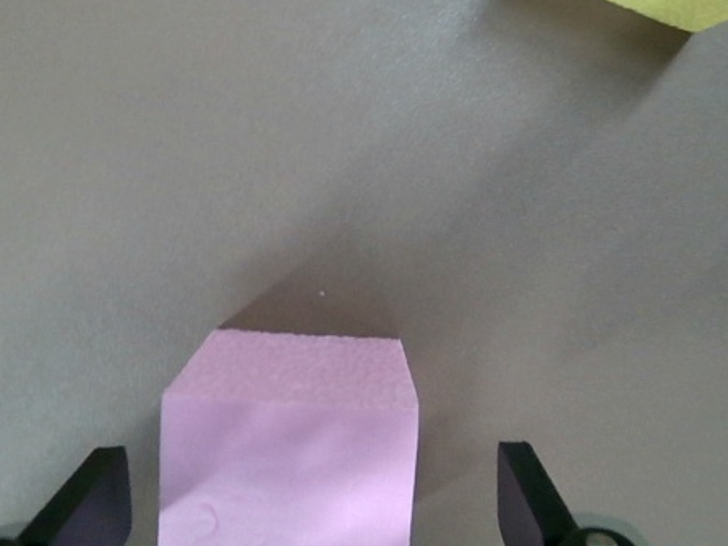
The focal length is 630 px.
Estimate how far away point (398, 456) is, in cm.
14.6
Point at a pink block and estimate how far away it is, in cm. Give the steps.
Position in the image: (289, 431)
Opposite edges: (160, 471), (413, 477)
Apparent size = sqrt((413 - 160)^2 + (477 - 471)^2) = 253 px
Physical size ≈ 5.9 cm
Distance from the camera = focal length * physical size / apparent size = 630 * 5.9 / 253 = 14.7 cm
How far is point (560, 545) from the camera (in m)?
0.106
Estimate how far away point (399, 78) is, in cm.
19.6
